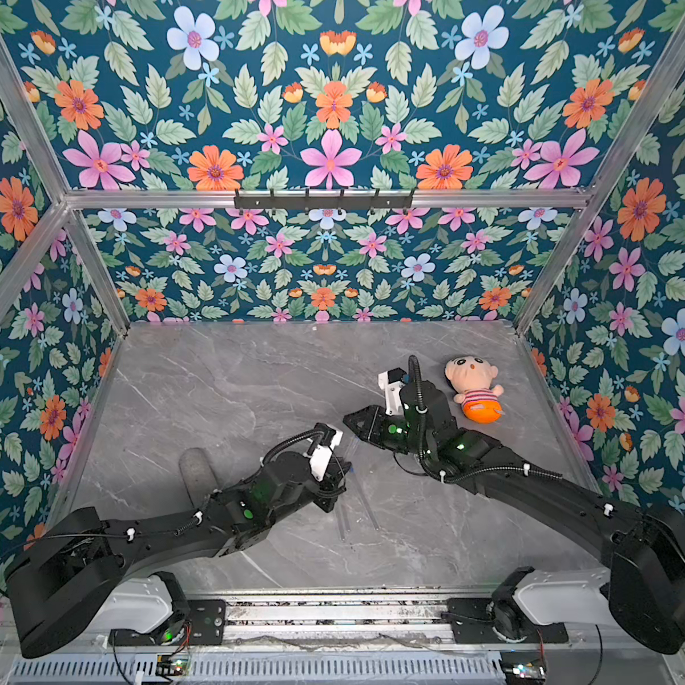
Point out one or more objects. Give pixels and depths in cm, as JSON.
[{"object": "metal hook rail", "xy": [241, 204], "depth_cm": 93.7}, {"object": "plush doll orange pants", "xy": [479, 410], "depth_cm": 97.5}, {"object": "grey oval stone", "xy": [197, 471], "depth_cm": 91.0}]
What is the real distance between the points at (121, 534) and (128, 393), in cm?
68.1
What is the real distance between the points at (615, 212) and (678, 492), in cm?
58.4
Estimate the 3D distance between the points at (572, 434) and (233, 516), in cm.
90.4
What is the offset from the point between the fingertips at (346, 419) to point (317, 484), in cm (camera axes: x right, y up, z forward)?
-6.3, -9.2, -11.8
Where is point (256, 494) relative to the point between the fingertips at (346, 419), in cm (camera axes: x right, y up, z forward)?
-15.8, -8.8, -18.1
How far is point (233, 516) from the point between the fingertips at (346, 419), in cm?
30.7
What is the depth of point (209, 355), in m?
1.161
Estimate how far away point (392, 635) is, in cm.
73.9
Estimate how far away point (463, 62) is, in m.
0.757
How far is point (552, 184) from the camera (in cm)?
94.3
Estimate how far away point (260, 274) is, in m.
1.132
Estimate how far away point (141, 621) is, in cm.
59.9
